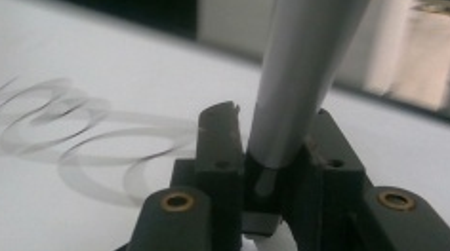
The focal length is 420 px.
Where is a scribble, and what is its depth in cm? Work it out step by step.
Location: (40, 122)
Edge pixels: (58, 173), (84, 93)
Size in the image = √((84 - 58)² + (173 - 93)²) = 84 px
Actual size ≈ 3.3 cm
Distance from the camera = focal length · actual size / size in the image = 420 · 3.3 / 84 = 16.5 cm
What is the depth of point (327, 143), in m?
0.083
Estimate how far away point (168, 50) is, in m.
0.160
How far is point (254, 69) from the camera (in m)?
0.144
